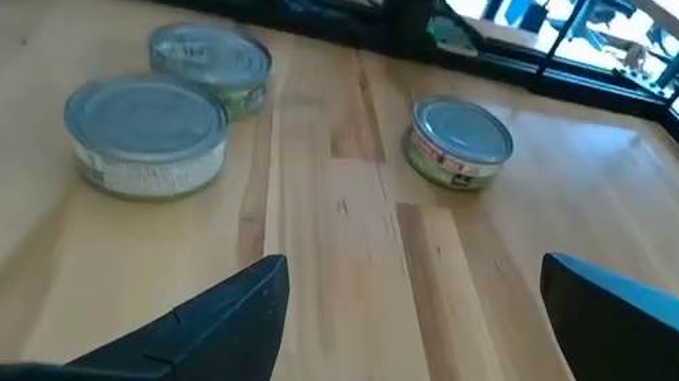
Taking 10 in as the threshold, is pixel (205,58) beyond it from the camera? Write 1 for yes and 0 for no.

1

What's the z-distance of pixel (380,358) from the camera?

I'd estimate 8.9 in.

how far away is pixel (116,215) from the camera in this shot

Roughly 10.0 in from the viewpoint.

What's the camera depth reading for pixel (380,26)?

18.8 in from the camera.

